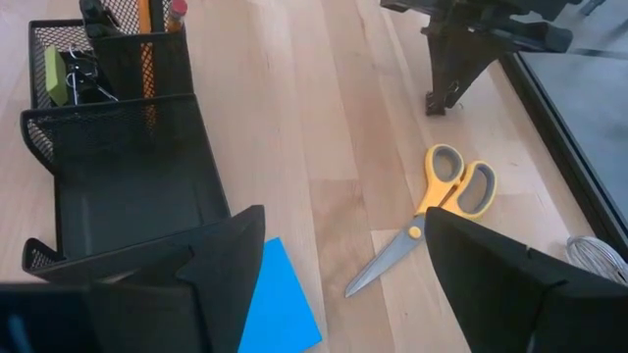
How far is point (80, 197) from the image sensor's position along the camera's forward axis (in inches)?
8.84

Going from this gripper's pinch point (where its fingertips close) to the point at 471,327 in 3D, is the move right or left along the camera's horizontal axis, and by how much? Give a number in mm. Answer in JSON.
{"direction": "right", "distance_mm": 30}

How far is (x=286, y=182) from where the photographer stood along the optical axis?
270 millimetres

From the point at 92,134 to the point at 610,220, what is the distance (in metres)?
0.461

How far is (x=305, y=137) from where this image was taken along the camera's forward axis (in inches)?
11.74

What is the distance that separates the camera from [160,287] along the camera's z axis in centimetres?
5.6

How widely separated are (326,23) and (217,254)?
0.384m

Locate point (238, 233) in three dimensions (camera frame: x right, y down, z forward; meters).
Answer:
(-0.020, 0.015, 0.084)

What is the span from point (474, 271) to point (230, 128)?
0.800ft

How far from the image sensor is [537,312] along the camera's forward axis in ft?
0.199

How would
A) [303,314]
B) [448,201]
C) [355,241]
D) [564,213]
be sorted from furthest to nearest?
1. [564,213]
2. [448,201]
3. [355,241]
4. [303,314]

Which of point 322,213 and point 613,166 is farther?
point 613,166

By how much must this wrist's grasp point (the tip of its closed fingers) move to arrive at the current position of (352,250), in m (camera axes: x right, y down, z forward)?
(0.021, 0.039, 0.145)

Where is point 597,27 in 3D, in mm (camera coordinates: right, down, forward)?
(2142, -1130, 2394)

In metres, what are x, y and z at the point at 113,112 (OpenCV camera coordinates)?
(-0.138, -0.045, 0.219)

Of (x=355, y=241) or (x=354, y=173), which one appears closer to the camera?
(x=355, y=241)

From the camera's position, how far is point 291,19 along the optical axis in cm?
38.1

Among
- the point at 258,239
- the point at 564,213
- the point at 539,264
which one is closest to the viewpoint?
the point at 539,264

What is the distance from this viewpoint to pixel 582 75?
209.9cm

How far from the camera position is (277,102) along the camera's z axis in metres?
0.312

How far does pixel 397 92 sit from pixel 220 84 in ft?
0.628

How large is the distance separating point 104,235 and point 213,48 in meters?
0.210

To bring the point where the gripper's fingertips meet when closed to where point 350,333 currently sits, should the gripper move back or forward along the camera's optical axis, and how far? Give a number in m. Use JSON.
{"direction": "forward", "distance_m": 0.113}

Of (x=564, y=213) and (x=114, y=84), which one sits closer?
(x=114, y=84)

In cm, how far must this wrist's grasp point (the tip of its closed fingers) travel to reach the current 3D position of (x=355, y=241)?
15.4

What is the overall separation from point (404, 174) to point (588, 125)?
219.5 cm

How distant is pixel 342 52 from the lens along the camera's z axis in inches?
14.67
